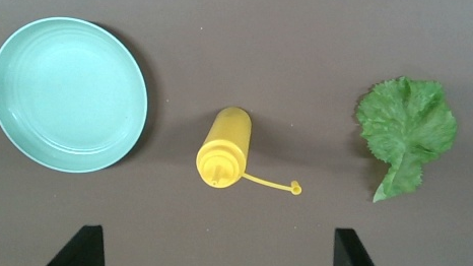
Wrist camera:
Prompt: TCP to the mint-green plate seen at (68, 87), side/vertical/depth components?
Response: 21.7 centimeters left / 2.8 centimeters up / 34.6 centimeters forward.

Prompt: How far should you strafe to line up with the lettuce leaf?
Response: 21.5 centimeters right.

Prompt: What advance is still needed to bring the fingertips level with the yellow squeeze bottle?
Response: Around 19.6 centimeters.

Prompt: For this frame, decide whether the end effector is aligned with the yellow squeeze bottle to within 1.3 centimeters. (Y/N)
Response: N.

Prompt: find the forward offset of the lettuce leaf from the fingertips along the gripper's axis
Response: Around 32.2 centimeters.

